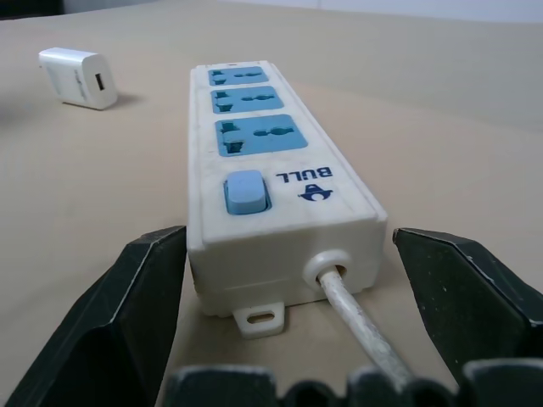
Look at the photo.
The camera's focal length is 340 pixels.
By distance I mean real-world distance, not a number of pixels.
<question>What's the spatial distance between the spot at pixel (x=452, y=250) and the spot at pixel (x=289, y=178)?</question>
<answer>approximately 5.2 cm</answer>
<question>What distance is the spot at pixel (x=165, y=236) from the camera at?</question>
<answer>approximately 8.7 cm</answer>
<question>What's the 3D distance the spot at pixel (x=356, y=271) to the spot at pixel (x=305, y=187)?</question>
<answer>approximately 3.2 cm</answer>
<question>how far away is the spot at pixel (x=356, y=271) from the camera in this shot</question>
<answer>approximately 10.7 cm</answer>
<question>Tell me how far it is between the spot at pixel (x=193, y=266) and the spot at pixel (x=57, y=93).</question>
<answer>approximately 23.3 cm</answer>
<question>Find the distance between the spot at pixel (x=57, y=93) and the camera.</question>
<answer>approximately 25.0 cm</answer>
